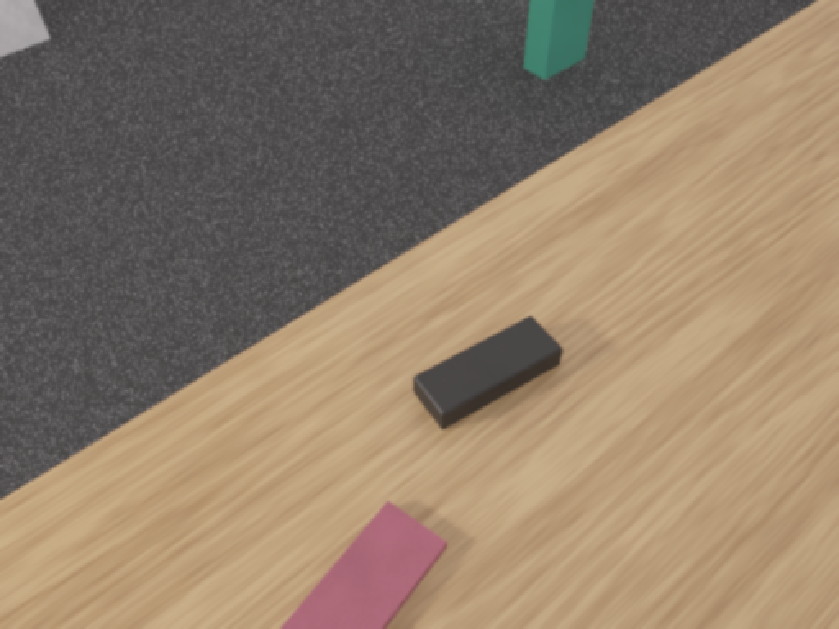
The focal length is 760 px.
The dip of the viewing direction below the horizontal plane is 50 deg.
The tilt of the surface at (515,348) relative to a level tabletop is 0 deg.
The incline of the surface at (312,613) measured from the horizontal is 0 deg.
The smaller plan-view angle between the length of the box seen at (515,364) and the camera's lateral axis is 32 deg.
